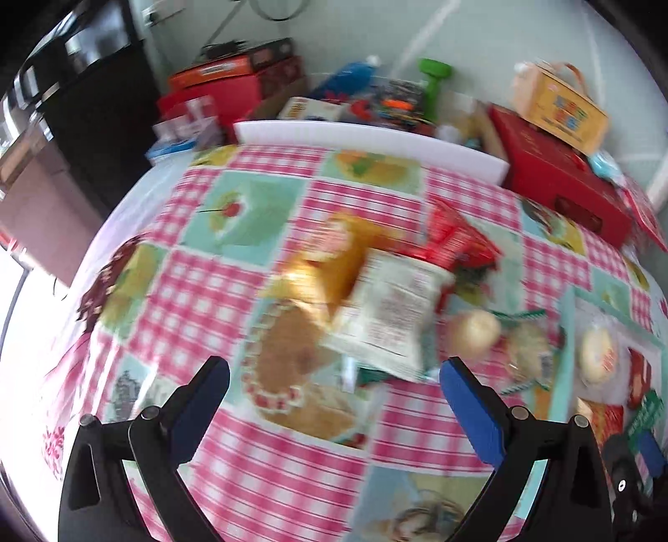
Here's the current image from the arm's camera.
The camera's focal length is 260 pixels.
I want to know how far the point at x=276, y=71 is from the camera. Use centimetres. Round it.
approximately 39 cm
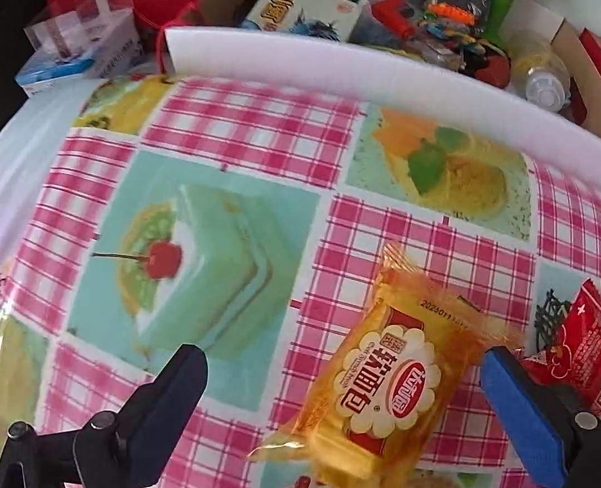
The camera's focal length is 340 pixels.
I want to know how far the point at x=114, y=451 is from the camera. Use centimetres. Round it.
approximately 6 cm
